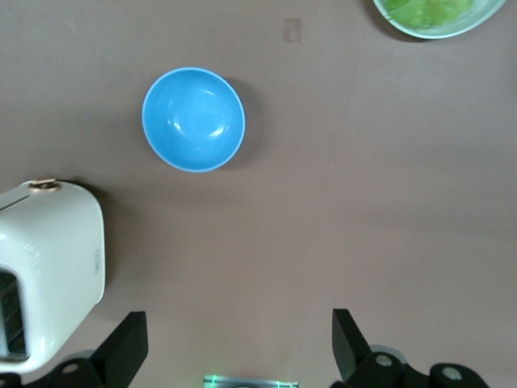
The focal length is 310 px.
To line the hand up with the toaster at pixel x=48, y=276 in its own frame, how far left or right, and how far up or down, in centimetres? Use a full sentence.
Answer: The alignment correction needed for the toaster at pixel x=48, y=276 in the gripper's frame is 24.7 cm to the left and 5.1 cm down.
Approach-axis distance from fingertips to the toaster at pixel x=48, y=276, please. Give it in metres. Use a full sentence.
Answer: The axial distance from the jaws to the toaster at pixel x=48, y=276 is 0.207 m.
